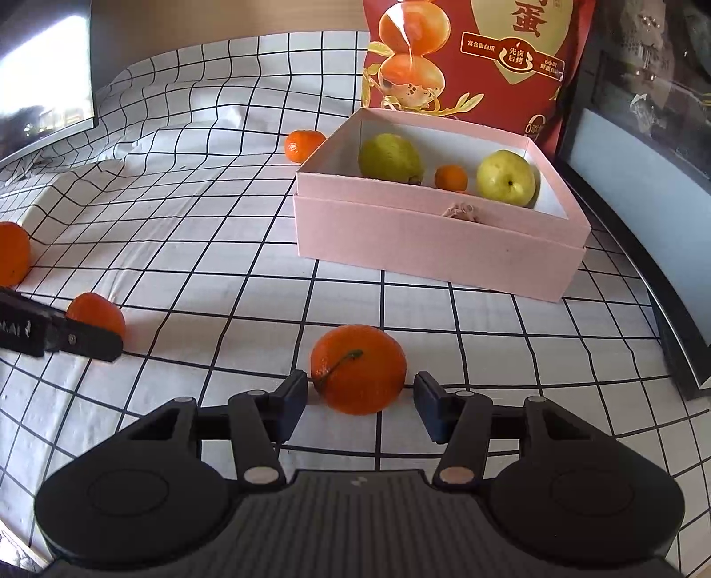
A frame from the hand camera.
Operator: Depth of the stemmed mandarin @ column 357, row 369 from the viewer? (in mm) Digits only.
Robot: 126
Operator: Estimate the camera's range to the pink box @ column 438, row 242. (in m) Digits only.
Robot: 0.207
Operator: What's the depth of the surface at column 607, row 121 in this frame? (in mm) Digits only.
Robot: 249
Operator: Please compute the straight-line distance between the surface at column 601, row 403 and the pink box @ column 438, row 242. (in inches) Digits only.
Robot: 5.9
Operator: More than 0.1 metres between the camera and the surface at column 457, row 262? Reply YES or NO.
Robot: YES
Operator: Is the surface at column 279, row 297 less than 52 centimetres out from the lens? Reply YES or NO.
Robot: YES
